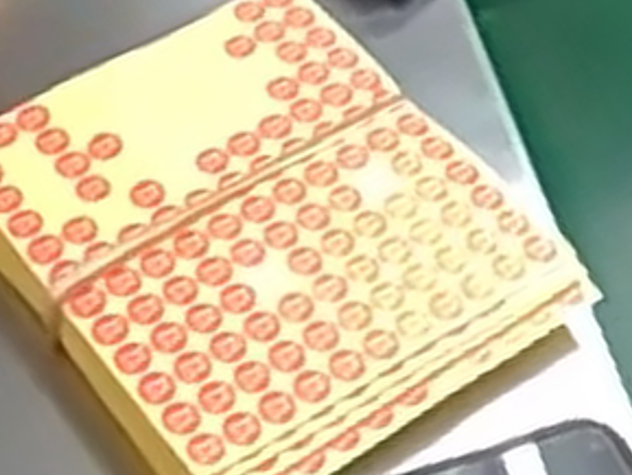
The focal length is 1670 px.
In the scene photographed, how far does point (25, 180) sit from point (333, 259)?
0.376 feet

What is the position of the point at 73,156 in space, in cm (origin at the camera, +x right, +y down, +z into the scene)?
(-8.7, -2.9, 59.6)

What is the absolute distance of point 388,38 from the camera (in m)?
0.708

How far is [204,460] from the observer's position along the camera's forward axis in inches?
20.65

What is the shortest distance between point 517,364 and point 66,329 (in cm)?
15.3

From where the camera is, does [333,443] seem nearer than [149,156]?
Yes

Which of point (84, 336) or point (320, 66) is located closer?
point (84, 336)

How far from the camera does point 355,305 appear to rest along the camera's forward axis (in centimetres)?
56.3

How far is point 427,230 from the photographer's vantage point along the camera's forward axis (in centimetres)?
58.7

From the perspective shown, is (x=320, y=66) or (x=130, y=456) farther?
(x=320, y=66)

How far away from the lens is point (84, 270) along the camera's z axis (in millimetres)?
564

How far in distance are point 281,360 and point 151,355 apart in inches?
1.67

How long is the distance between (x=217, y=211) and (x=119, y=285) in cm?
4.7

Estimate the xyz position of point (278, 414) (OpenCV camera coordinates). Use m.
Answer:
(-0.012, 0.057, 0.536)

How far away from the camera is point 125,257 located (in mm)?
569

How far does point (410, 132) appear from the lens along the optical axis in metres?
0.613

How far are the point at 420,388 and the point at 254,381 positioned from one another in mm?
55

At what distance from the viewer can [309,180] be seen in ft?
1.954

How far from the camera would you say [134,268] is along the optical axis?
56.5 cm

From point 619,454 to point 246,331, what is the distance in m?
0.126

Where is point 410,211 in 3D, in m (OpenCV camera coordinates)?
(0.033, -0.009, 0.591)
